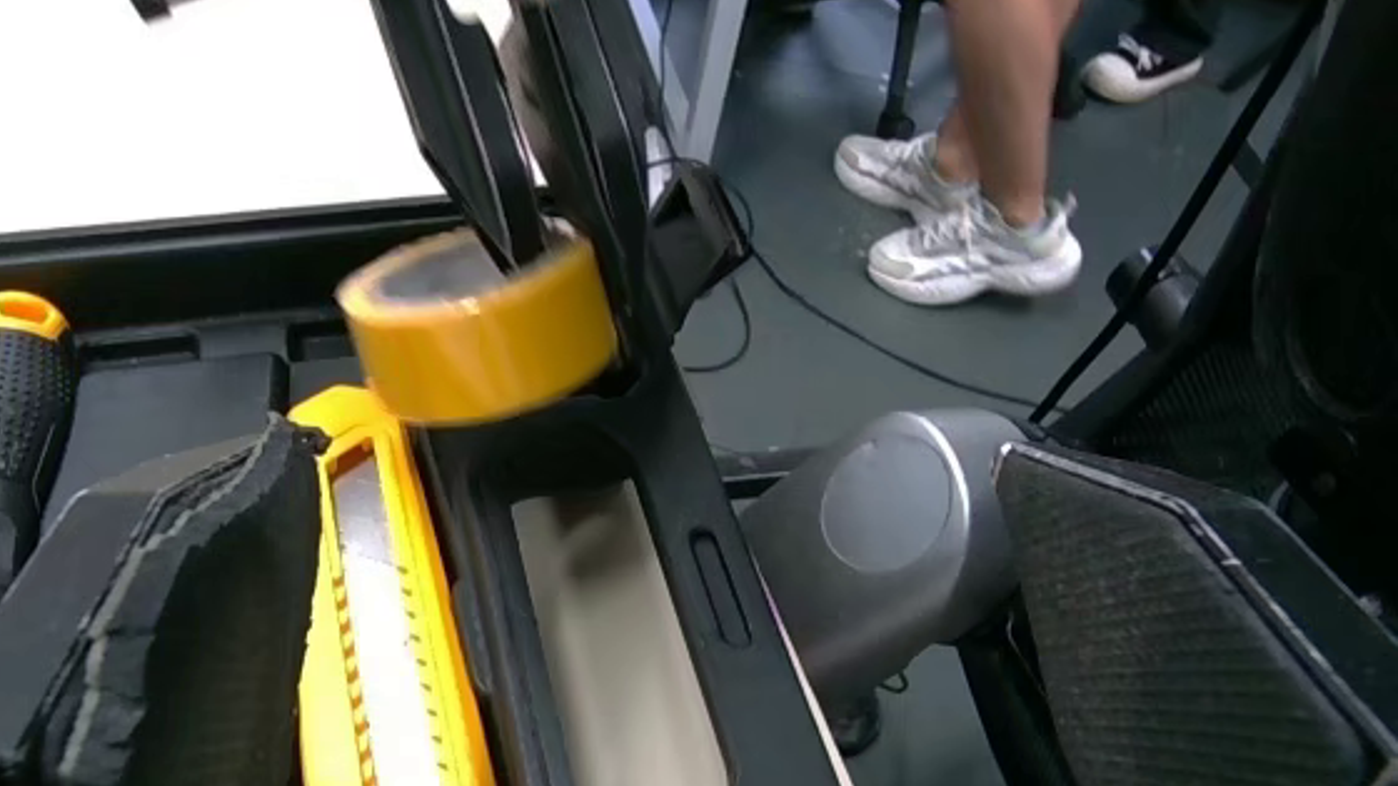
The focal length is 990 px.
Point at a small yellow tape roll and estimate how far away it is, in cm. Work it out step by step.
Pixel: (463, 343)
Edges: (364, 359), (602, 286)
Apparent size = sqrt((602 - 364)^2 + (359 - 286)^2) = 249 px
Physical size: about 4.4 cm
Distance = focal length * physical size / apparent size = 990 * 4.4 / 249 = 17.5 cm
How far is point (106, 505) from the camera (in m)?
0.070
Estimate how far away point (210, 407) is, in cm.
22.3
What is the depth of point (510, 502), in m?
0.215
